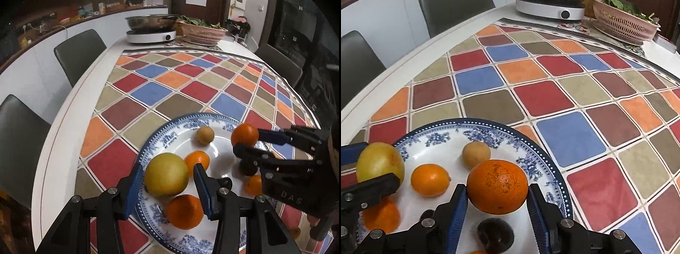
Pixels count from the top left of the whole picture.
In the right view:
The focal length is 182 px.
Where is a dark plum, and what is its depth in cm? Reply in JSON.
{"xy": [495, 235], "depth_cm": 12.0}
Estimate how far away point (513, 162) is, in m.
0.178
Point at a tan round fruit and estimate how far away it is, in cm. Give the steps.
Location: (476, 154)
Endpoints: (462, 161), (488, 146)
Apparent span = sqrt((488 - 462)^2 + (161 - 146)^2) = 30 px
Real span: about 2.9 cm
Distance = focal length * real span / apparent span = 182 * 2.9 / 30 = 17.6 cm
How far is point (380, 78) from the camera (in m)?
0.322
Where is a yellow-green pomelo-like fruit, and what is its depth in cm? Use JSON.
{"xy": [380, 163], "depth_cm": 12.5}
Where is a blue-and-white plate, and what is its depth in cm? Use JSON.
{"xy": [550, 173], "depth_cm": 16.3}
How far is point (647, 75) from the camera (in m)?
0.289
